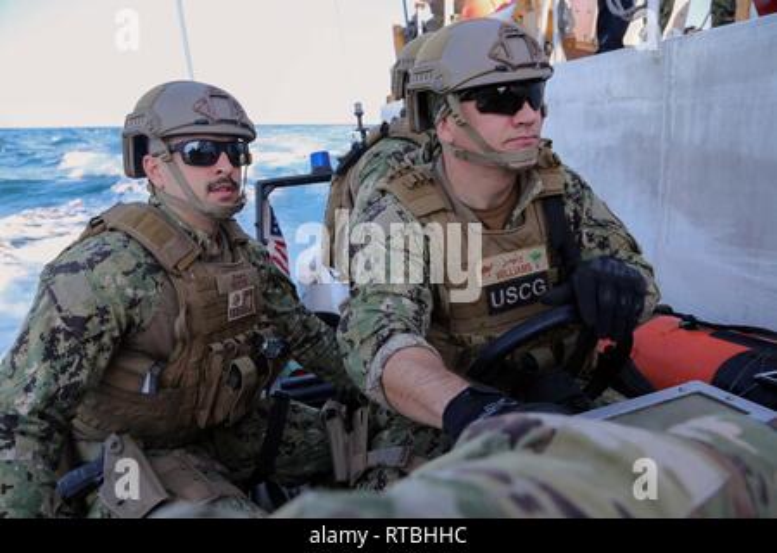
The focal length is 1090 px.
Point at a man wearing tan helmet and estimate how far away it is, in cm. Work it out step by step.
Pixel: (505, 241)
Edges: (439, 451), (505, 23)
Span in the image = √((505 - 439)² + (451 - 23)²) = 433 px
True span ≈ 83.8 cm
Distance from the camera = focal length · true span / span in the image = 1090 · 83.8 / 433 = 211.0 cm
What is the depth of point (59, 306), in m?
2.07
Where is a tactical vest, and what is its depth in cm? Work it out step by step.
Pixel: (498, 268)
Edges: (429, 166), (511, 386)
Span in the image = √((511 - 429)² + (386 - 166)²) = 235 px
True span ≈ 46.4 cm
Distance from the camera = focal length · true span / span in the image = 1090 · 46.4 / 235 = 215.2 cm
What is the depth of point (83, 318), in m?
2.07
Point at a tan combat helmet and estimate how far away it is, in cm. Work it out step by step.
Pixel: (468, 71)
Edges: (444, 147), (503, 21)
Span in the image = √((503 - 444)² + (147 - 21)²) = 139 px
True span ≈ 26.7 cm
Distance from the camera = focal length · true span / span in the image = 1090 · 26.7 / 139 = 209.4 cm
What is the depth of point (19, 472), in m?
1.98
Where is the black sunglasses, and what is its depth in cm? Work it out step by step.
Pixel: (213, 152)
Edges: (170, 149), (249, 152)
Span in the image = √((249 - 170)² + (152 - 149)²) = 79 px
True span ≈ 16.8 cm
Distance from the camera = focal length · true span / span in the image = 1090 · 16.8 / 79 = 231.8 cm
